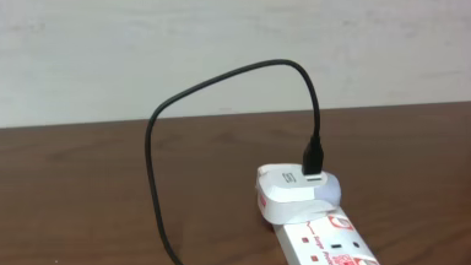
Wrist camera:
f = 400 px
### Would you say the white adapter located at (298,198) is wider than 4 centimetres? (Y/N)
Y

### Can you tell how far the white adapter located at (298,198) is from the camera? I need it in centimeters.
Roughly 33.6 centimetres from the viewpoint.

